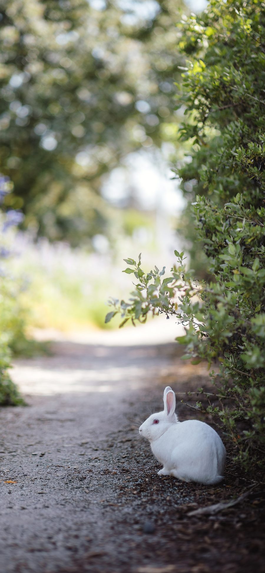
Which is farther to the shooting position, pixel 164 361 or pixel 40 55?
pixel 40 55

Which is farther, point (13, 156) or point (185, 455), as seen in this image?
point (13, 156)

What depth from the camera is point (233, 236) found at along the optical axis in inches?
126

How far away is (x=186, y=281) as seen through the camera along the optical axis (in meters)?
2.76

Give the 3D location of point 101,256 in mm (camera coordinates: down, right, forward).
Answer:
(-1206, -1236, 18703)

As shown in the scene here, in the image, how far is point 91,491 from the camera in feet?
9.41

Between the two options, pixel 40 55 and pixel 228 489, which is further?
pixel 40 55

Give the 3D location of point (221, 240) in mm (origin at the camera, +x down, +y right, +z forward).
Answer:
(-314, 600, 3146)

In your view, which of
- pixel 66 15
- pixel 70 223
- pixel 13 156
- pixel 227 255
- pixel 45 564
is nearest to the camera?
pixel 45 564

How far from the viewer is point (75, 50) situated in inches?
578

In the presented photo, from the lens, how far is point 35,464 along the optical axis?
345 cm

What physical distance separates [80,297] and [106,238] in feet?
28.8

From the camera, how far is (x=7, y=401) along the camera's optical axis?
5.20 m

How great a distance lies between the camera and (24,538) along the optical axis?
217 centimetres

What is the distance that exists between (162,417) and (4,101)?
46.2ft

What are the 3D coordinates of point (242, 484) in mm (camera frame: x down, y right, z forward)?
(1227, 678, 2879)

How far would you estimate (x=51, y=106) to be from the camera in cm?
1544

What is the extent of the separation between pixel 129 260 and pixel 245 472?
1.54 metres

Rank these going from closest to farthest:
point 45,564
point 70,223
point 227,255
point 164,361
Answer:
point 45,564, point 227,255, point 164,361, point 70,223

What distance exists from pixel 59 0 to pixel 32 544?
15924 mm

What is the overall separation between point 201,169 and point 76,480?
95.2 inches

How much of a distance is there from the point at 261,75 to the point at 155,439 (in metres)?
2.66

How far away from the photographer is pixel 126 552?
2055 millimetres
